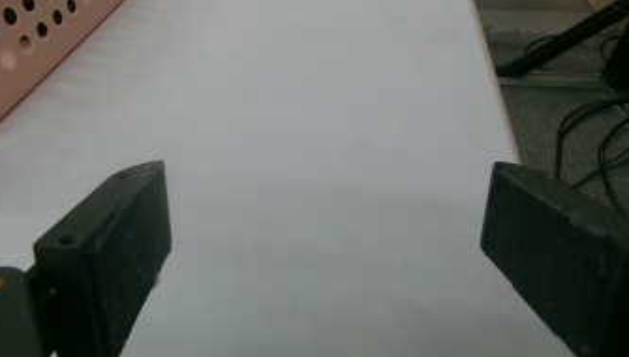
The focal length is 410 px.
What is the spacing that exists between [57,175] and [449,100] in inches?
7.09

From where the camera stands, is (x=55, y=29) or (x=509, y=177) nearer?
(x=509, y=177)

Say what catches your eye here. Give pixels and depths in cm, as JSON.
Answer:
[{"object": "basket", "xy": [0, 31], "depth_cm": 19.0}]

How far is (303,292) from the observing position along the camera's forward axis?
5.19 inches

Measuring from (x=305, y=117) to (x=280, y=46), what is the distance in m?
0.067

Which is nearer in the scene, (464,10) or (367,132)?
(367,132)

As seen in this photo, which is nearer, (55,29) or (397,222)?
(397,222)

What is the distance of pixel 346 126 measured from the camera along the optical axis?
0.602ft

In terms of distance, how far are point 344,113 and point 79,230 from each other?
0.461ft

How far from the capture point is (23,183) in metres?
0.171

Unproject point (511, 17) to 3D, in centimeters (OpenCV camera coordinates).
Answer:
(78.1, -63.9, 162.9)

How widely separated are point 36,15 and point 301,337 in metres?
0.218

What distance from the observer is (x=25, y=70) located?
0.207m

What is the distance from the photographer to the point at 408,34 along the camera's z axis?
0.232 metres

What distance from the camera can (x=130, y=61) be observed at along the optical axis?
0.234 m

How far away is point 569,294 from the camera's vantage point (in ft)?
0.244

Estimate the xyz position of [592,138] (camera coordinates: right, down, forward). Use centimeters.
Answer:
(77.2, -11.3, 116.5)

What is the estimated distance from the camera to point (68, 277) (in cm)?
6.2
